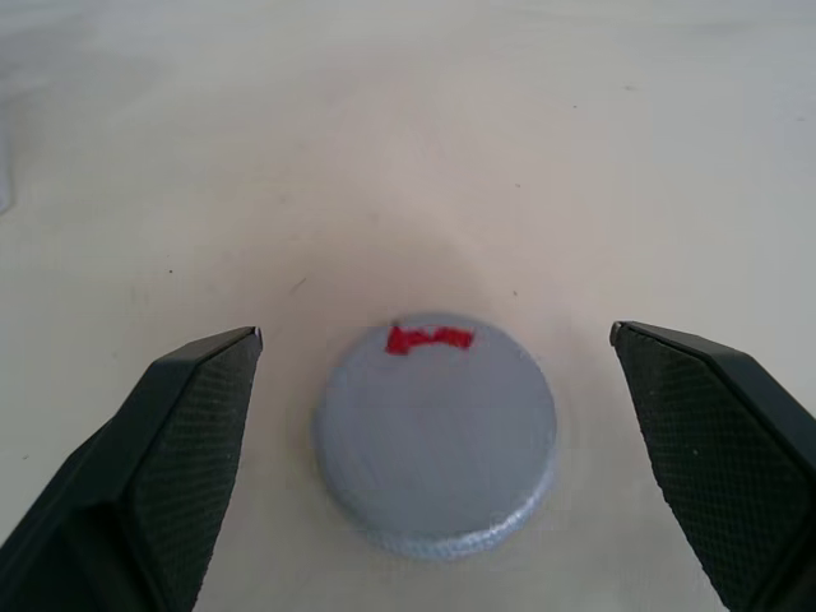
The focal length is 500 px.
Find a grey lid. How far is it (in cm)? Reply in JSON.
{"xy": [435, 436], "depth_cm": 9.4}
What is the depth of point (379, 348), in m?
0.11
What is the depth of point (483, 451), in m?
0.09
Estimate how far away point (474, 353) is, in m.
0.11
